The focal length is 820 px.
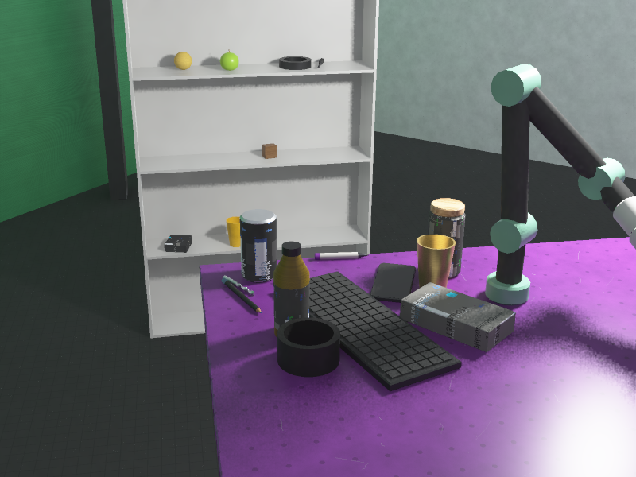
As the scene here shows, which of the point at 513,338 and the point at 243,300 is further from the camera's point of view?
the point at 243,300

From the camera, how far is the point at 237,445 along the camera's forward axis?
106.2cm

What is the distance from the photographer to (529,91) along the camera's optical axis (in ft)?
4.26

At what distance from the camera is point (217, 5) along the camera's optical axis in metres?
2.62

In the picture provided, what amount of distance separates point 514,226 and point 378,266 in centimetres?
29.0

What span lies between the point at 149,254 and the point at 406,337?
1.64 m

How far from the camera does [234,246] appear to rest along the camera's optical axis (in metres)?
2.82

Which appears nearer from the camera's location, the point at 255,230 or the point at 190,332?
the point at 255,230

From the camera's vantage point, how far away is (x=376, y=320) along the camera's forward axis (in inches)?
52.78

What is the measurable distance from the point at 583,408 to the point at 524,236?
1.093ft

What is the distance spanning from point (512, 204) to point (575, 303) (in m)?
0.22

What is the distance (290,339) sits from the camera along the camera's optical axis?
127.0 centimetres

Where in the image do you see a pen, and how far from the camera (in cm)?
(241, 296), 143.2 cm

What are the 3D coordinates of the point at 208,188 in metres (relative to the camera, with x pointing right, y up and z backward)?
(-0.381, 0.176, -2.854)

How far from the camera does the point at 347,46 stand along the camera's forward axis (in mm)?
2758

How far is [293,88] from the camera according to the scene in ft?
9.11

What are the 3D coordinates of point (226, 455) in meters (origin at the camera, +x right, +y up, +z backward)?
(-0.116, -0.277, -1.043)

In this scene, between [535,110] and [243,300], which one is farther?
[243,300]

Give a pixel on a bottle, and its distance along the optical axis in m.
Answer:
[290,286], 1.267 m

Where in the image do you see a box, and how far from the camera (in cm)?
(458,316), 131.0 cm
